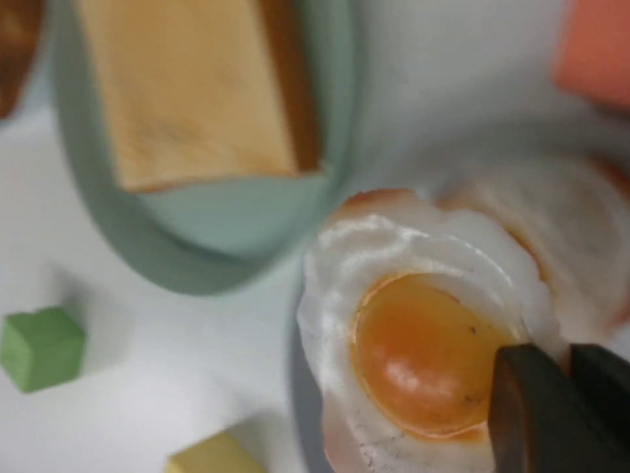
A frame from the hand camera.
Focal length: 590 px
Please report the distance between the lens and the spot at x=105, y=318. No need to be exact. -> 35cm
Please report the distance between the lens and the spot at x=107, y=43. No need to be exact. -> 27cm
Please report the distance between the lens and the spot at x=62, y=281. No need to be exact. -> 38cm
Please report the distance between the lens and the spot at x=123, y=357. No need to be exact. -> 34cm
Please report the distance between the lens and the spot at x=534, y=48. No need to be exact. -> 18cm
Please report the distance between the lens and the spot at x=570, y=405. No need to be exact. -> 8cm
